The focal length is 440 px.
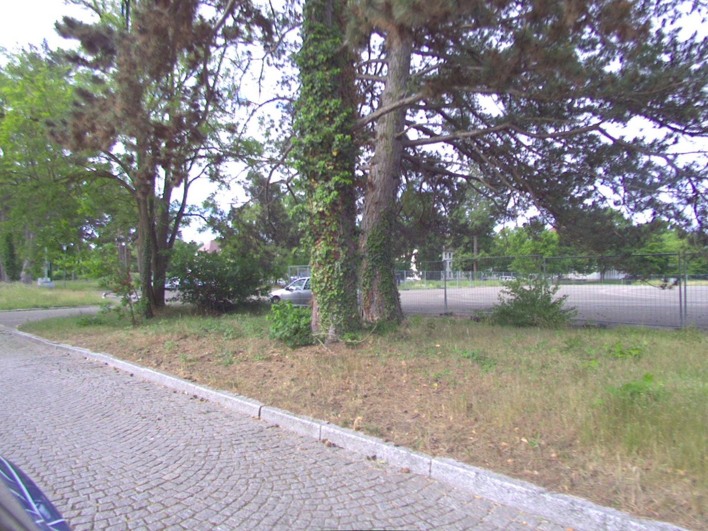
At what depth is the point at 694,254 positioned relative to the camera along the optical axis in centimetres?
885

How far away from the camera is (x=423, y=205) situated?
14.3 metres

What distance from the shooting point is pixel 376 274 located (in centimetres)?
933

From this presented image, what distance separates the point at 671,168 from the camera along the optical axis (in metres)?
8.36

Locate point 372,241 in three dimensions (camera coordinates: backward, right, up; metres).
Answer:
(-9.53, 0.42, 0.50)

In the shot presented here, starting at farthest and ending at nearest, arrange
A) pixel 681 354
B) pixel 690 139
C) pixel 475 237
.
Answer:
pixel 475 237 > pixel 690 139 > pixel 681 354

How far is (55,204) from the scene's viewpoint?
1289cm

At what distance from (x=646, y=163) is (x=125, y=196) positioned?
15.2m

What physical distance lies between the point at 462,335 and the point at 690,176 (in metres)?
5.21

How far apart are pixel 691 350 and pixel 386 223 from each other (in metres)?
5.89

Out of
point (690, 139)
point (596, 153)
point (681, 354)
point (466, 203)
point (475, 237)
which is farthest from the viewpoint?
point (466, 203)

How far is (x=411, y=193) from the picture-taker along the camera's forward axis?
45.9 feet

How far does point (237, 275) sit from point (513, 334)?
8.56 m

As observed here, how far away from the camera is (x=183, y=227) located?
18.6m

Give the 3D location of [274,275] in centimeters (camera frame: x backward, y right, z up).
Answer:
(-1667, -296, -36)

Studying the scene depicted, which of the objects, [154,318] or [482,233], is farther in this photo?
[482,233]

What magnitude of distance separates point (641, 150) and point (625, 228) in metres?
2.23

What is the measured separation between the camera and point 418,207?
1438 centimetres

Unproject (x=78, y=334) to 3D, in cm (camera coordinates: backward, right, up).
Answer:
(-1098, -668, -162)

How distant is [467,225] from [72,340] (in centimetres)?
1280

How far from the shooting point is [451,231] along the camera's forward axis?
46.8 ft

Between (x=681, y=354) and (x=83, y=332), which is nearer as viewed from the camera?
(x=681, y=354)

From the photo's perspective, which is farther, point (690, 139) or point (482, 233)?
point (482, 233)
